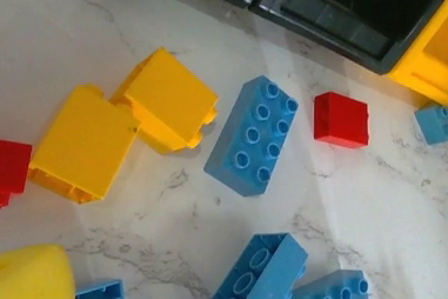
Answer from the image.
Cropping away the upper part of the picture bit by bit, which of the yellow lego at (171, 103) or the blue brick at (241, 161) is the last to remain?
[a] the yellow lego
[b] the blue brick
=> [b]
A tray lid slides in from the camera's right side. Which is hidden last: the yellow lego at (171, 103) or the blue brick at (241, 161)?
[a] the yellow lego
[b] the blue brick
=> [a]
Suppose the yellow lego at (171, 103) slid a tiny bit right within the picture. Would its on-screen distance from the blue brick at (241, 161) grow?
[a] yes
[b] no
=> [b]
